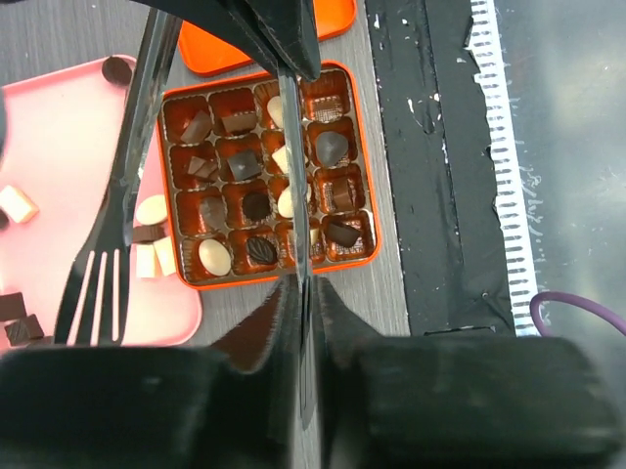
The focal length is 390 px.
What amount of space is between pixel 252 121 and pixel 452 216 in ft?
0.716

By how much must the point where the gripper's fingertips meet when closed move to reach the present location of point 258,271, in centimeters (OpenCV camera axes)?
(-5.1, 1.6, 22.8)

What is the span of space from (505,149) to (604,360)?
0.739 feet

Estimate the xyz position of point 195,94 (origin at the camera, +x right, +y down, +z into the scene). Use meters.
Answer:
(-0.109, -0.131, 0.351)

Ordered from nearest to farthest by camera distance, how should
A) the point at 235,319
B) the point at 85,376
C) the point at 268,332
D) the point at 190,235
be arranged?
the point at 85,376 → the point at 268,332 → the point at 190,235 → the point at 235,319

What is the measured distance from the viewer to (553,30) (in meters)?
0.381

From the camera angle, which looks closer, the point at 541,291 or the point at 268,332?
the point at 268,332

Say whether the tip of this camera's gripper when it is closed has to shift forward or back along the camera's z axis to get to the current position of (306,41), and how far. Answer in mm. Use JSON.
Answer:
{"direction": "back", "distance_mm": 19}

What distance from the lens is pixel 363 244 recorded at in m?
0.359

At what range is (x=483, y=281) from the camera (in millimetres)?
375

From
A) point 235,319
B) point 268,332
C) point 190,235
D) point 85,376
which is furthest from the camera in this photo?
point 235,319

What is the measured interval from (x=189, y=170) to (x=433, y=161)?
0.788 feet

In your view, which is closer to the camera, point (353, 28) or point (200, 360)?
point (200, 360)

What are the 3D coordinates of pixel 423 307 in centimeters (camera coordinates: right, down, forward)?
(10.8, 7.0, 38.0)

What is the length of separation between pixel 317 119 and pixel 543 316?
0.965 ft

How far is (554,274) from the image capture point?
0.372 metres

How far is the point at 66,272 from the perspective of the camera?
0.401 m

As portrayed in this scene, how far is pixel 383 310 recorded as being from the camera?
383 millimetres

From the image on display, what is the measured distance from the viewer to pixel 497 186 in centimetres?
37.8

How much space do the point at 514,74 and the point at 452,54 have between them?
0.216 feet

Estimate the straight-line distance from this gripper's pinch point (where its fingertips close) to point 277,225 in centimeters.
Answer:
23.2

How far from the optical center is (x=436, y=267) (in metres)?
0.380

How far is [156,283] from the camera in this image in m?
0.394

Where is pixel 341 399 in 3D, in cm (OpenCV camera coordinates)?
(0.4, 2.0, 4.8)

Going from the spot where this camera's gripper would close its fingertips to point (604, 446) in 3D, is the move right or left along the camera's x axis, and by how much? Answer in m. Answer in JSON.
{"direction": "right", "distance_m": 0.026}

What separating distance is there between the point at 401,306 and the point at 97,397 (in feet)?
1.217
